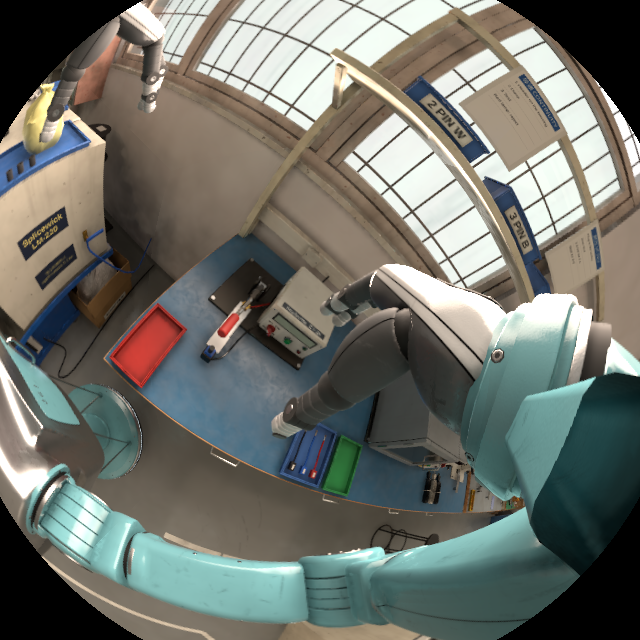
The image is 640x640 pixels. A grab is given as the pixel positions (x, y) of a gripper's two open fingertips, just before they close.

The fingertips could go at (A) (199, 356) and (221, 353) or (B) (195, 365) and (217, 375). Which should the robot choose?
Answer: A

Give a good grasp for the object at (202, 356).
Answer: [[200, 345], [217, 359]]

